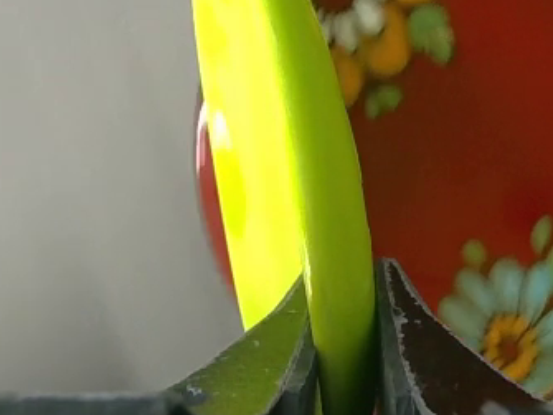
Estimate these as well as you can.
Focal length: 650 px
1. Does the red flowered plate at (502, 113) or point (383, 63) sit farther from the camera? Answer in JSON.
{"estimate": "point (383, 63)"}
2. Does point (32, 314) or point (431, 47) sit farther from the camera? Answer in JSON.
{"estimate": "point (32, 314)"}
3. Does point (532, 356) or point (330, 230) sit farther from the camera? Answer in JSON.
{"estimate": "point (532, 356)"}
